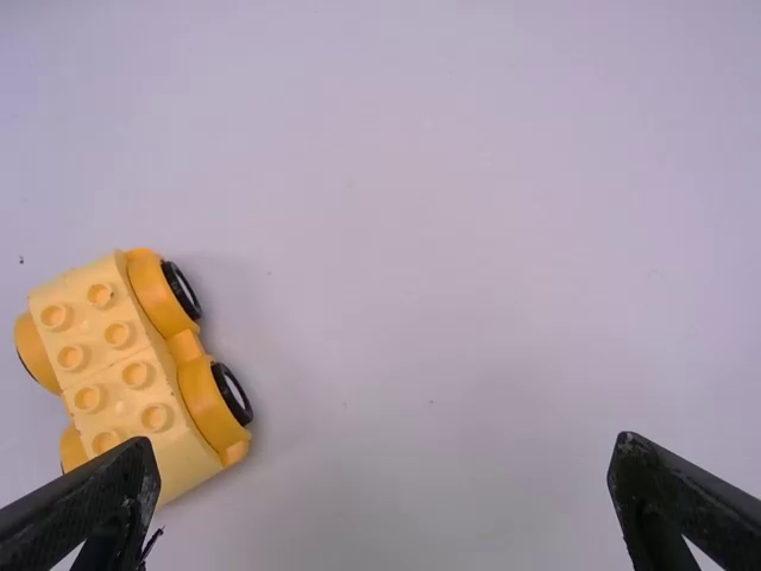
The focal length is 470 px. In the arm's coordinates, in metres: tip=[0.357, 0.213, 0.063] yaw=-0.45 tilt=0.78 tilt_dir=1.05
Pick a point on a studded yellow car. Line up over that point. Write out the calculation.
Studded yellow car: at (126, 370)
Going straight down, the gripper lands at: (367, 456)
Error right in the image ≈ -0.083 m
Error up in the image ≈ 0.028 m
Image right, in the arm's axes = (cos(yaw), sin(yaw)) = (cos(-0.45), sin(-0.45)) = (0.900, -0.435)
Image up, in the arm's axes = (-sin(yaw), cos(yaw)) = (0.435, 0.900)
Move = error right × image right + error up × image up = -0.083 × (0.900, -0.435) + 0.028 × (0.435, 0.900) = (-0.063, 0.061) m
Goal = tip + move = (0.357, 0.213) + (-0.063, 0.061) = (0.294, 0.274) m
Length of the move = √((-0.063)² + 0.061²) = 0.088 m
Lined up before the move (within 0.02 m)? 0.088 ≥ 0.02, so no
